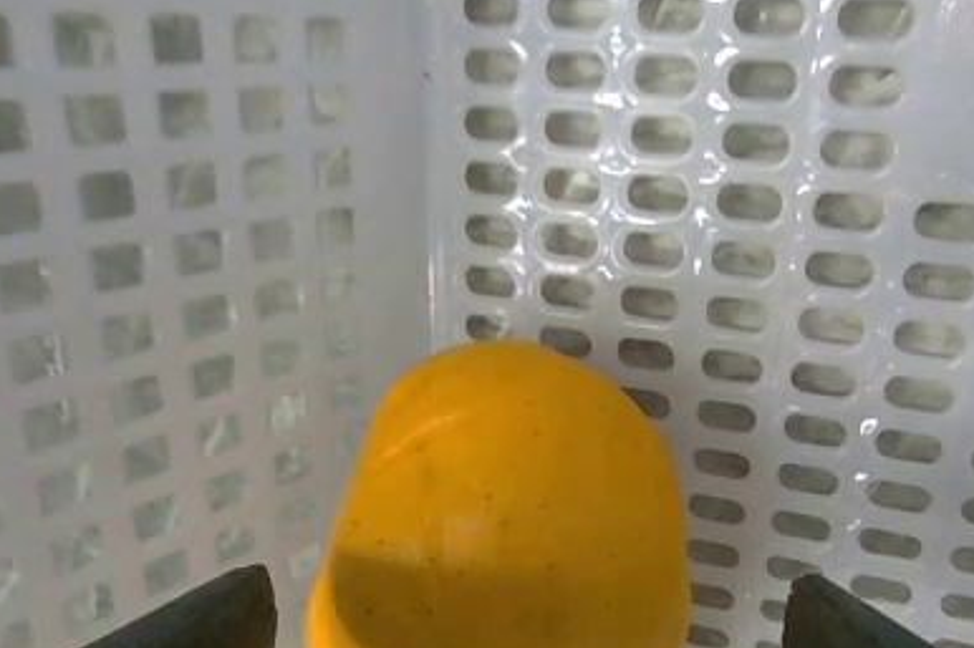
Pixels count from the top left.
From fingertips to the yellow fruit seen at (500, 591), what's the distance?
0.006 m
